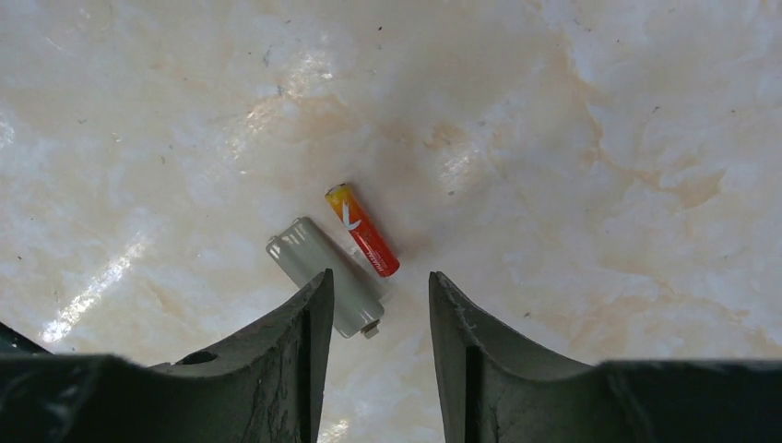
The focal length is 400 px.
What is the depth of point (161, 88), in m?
0.145
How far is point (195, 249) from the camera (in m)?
0.172
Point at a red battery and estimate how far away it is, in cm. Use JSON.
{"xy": [340, 197], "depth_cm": 15.8}
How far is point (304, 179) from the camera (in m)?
0.161
